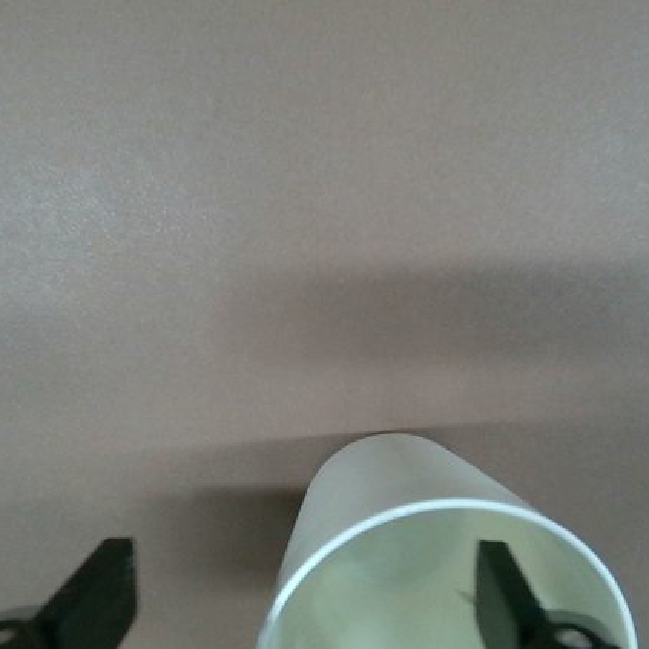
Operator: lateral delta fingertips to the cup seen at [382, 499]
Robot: Right by 19 millimeters.
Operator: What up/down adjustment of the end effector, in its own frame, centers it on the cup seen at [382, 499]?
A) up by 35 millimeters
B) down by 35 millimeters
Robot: A) up by 35 millimeters
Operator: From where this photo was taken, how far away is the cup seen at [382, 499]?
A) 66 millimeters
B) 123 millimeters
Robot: B) 123 millimeters
